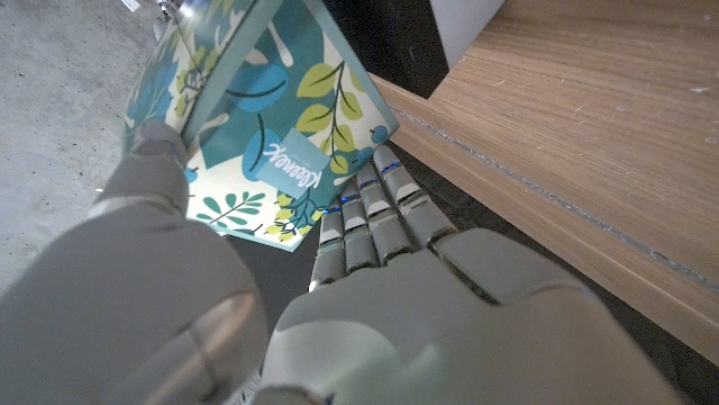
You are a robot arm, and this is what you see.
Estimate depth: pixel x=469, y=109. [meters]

0.32 meters

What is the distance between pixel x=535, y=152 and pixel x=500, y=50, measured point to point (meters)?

0.13 meters

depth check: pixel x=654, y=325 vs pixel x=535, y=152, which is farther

pixel x=654, y=325

